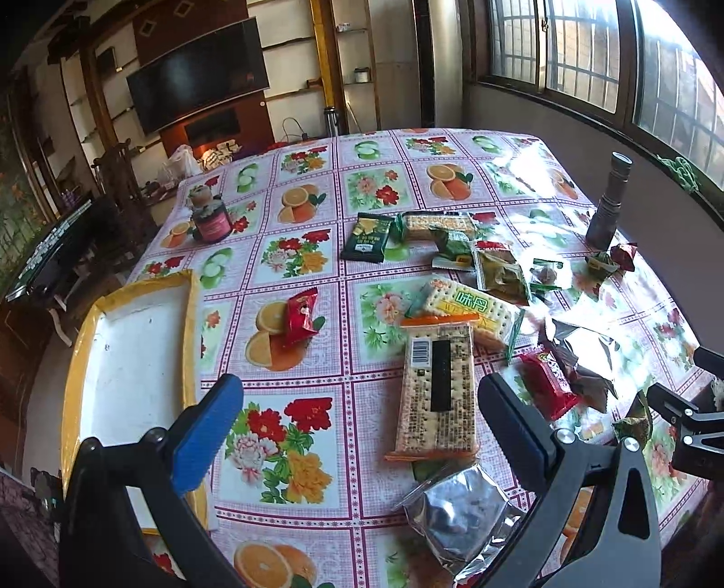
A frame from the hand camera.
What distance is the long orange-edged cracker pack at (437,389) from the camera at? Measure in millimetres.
193 millimetres, roughly.

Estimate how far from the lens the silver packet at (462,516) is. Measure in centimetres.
Around 12.6 centimetres.

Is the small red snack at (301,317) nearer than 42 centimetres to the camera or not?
Yes

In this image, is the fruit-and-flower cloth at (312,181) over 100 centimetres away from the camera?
No

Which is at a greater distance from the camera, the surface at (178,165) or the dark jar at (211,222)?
I think the surface at (178,165).

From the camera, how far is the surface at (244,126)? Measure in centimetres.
Somewhere near 193.3 centimetres.

